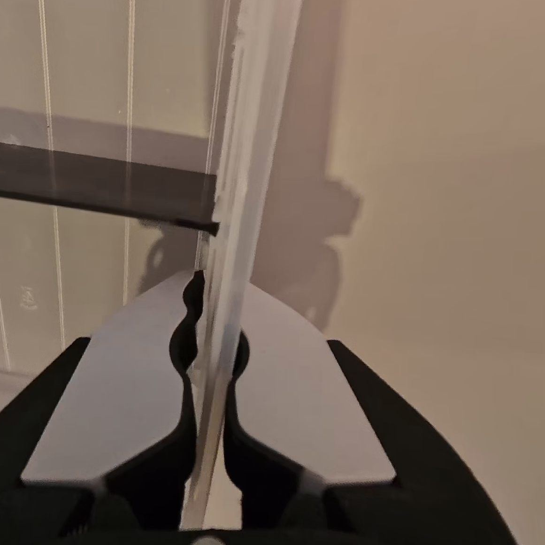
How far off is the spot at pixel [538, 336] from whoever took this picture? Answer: 20.2 centimetres
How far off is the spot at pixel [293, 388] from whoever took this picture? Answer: 8.2 centimetres
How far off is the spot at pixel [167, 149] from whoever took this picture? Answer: 15.8 centimetres
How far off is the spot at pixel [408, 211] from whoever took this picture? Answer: 17.5 centimetres
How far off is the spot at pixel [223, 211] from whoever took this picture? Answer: 8.3 centimetres
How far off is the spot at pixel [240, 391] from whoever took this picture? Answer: 7.9 centimetres
